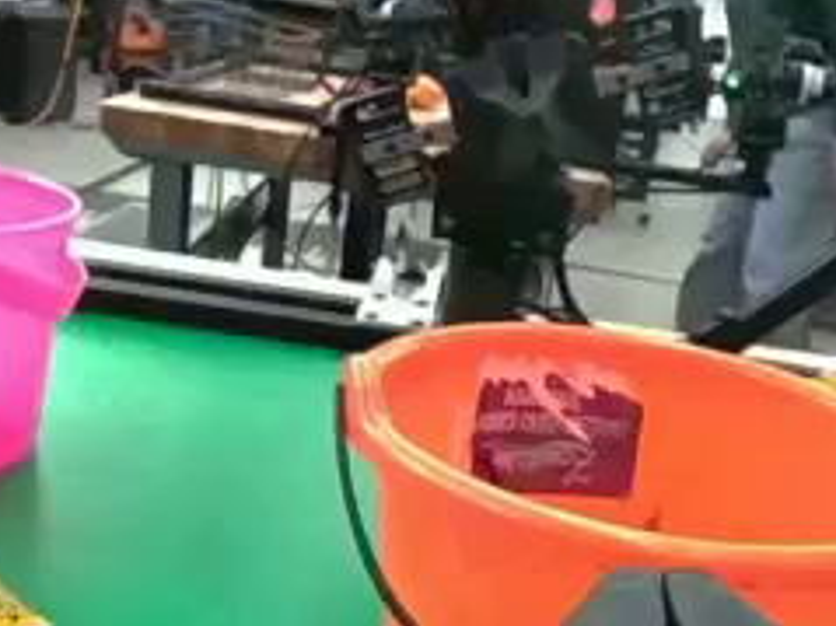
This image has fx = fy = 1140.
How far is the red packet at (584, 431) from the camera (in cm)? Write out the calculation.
Real size ≈ 5.8 cm
Opposite edges: (478, 425), (642, 435)
Size in pixels = √((642 - 478)² + (435 - 425)²) = 164 px
Depth = focal length × real size / size in pixels = 1140 × 5.8 / 164 = 40.3 cm
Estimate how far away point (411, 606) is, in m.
0.273
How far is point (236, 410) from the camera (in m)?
0.619
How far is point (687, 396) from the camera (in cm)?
38.7
